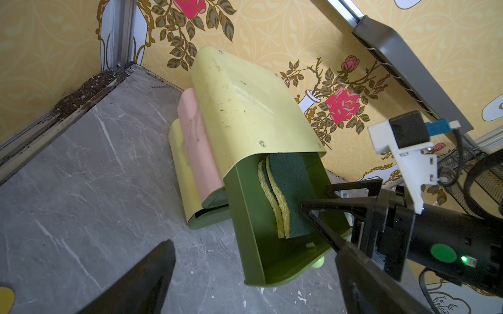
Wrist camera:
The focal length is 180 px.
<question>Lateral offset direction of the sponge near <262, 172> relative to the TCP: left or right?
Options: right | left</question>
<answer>right</answer>
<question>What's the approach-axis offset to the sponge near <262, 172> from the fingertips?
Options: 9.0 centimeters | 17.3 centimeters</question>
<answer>17.3 centimeters</answer>
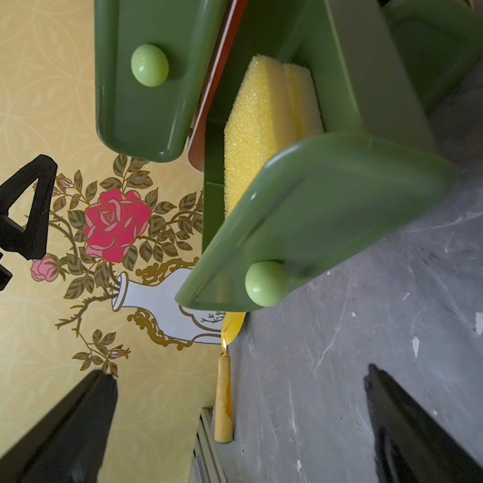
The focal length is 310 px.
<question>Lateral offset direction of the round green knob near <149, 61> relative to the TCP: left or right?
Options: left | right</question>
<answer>left</answer>
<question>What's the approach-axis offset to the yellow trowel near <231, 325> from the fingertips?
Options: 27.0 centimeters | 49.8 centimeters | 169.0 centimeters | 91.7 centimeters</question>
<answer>27.0 centimeters</answer>
